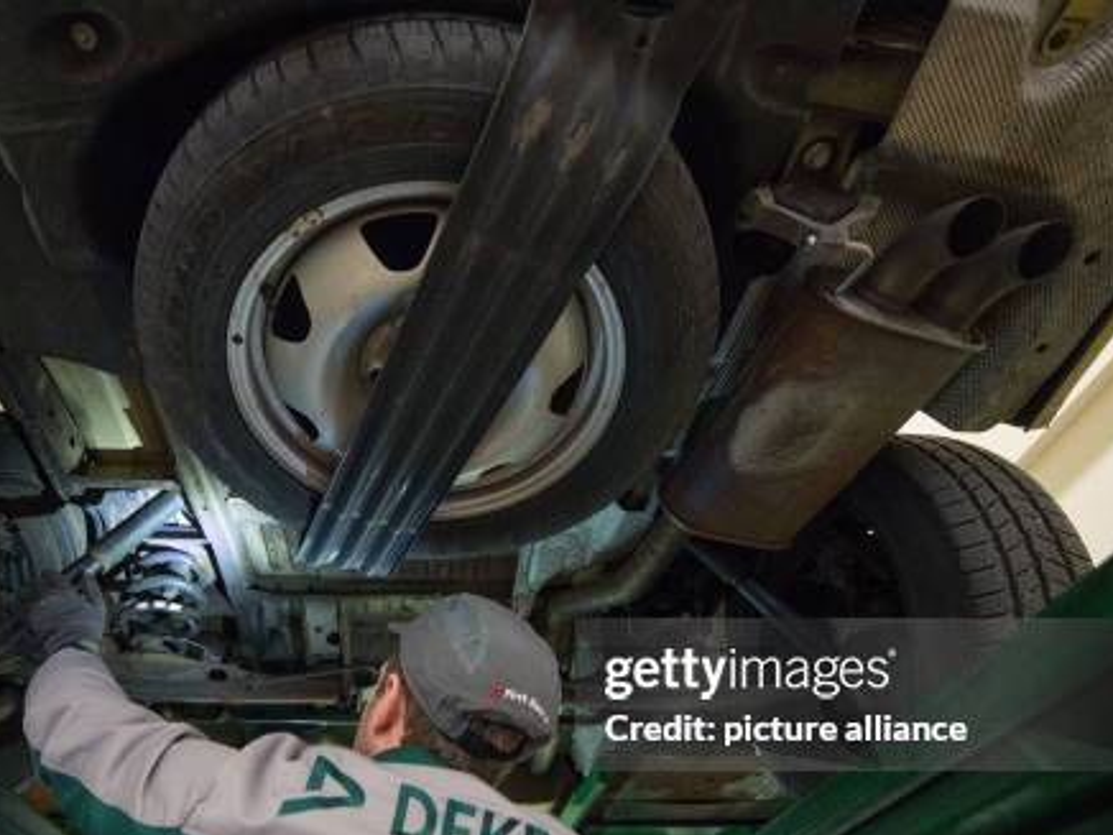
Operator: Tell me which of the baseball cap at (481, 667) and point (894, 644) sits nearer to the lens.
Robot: baseball cap at (481, 667)
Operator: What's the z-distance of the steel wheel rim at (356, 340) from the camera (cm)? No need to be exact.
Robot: 124
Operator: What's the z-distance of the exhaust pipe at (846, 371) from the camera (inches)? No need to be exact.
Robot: 49
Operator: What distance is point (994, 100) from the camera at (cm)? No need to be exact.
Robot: 107
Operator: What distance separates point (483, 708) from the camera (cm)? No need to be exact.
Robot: 110
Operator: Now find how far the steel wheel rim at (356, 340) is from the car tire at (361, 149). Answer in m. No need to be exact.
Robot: 0.26
